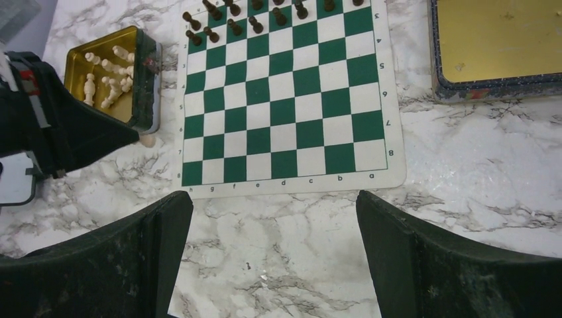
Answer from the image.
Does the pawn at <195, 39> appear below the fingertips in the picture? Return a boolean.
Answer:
False.
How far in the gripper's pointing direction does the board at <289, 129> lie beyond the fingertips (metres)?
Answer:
About 0.202 m.
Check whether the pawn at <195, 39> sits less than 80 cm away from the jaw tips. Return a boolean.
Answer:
true
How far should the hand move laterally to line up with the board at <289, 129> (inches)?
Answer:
My estimate is 0.6 in right.
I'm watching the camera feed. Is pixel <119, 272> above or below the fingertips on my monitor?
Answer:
Pixel <119, 272> appears below the fingertips in the photo.
